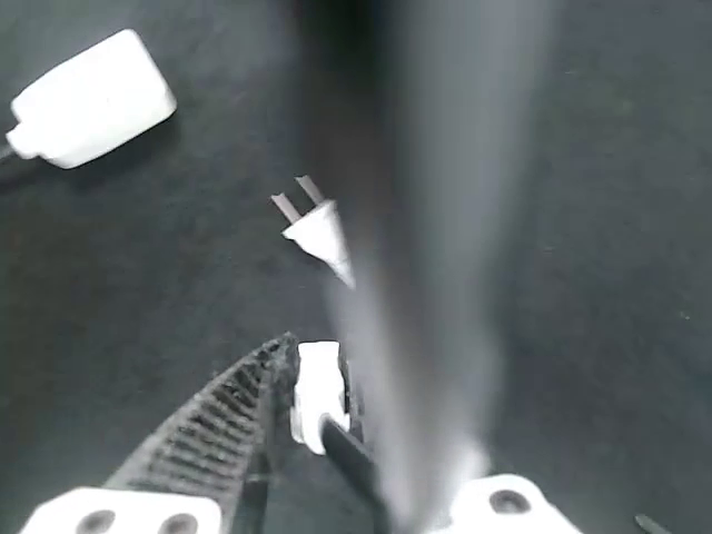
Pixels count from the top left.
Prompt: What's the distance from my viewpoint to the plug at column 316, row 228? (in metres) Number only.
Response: 0.21

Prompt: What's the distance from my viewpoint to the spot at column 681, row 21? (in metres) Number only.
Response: 0.23

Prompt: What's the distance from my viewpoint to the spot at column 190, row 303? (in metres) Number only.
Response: 0.21

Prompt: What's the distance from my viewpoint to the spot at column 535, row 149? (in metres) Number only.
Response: 0.22

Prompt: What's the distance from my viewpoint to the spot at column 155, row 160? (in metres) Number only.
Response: 0.21

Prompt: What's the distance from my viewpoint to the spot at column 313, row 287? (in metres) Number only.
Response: 0.21

